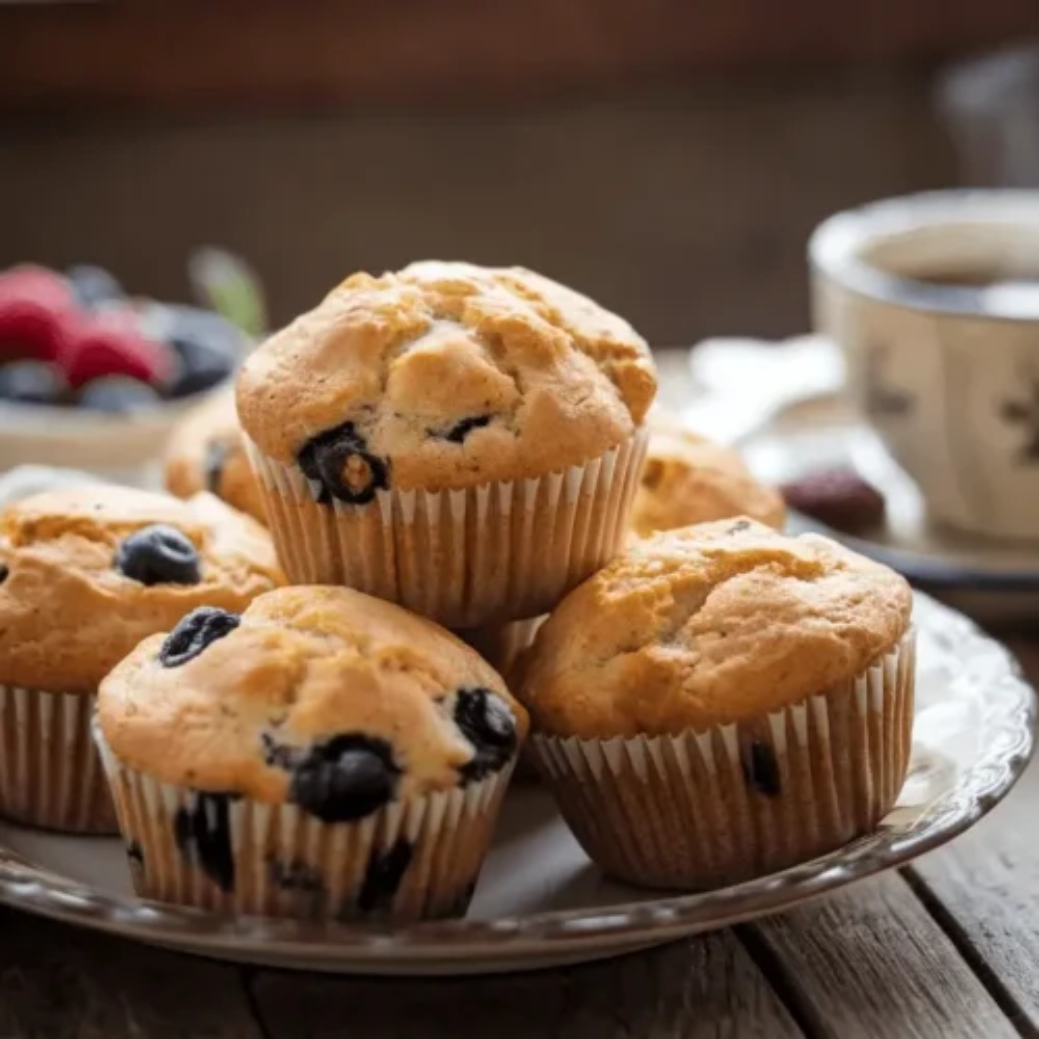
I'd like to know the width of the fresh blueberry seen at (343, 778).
1.9 cm
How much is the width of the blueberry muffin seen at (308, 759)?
7.2 cm
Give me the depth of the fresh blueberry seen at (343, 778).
49.9 cm
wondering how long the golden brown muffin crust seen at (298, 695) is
7.0 cm
